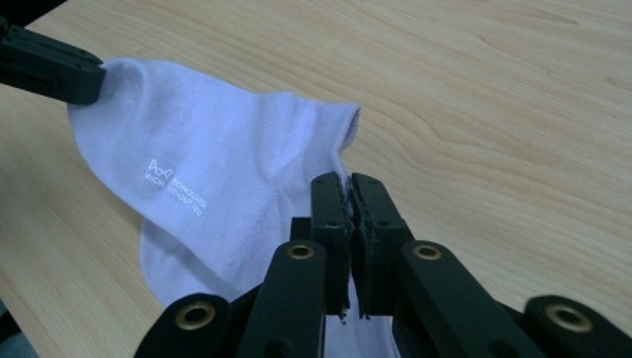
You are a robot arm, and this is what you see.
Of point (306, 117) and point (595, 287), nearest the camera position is point (306, 117).
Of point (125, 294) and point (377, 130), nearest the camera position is point (125, 294).
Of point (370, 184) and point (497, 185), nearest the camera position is point (370, 184).
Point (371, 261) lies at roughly 7.6 cm from the camera.
